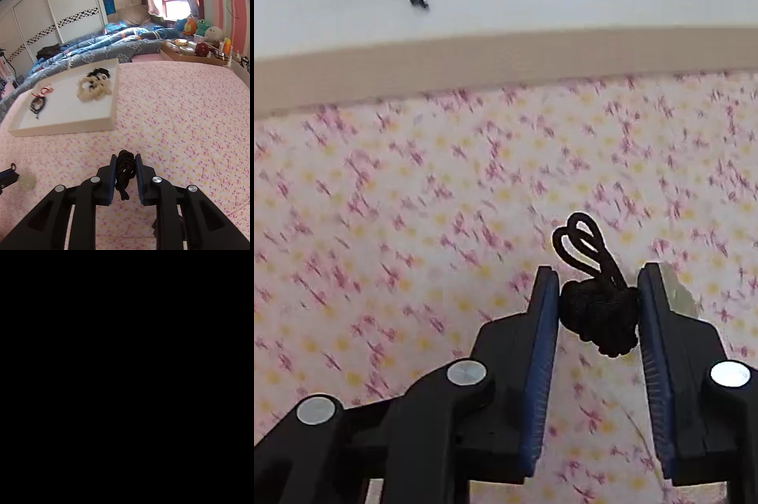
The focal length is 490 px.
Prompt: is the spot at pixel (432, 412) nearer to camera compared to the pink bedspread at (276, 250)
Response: yes

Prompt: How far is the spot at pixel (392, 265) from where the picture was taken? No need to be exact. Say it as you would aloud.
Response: seventeen centimetres

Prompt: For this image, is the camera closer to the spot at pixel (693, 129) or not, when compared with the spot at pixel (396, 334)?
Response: no

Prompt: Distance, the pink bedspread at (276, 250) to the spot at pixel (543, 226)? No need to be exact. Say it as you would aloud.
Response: ten centimetres

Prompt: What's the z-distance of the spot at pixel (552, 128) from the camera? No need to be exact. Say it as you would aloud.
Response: twenty centimetres

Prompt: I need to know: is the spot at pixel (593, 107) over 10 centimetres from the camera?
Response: yes

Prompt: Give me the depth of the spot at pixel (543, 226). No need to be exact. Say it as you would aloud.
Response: eighteen centimetres

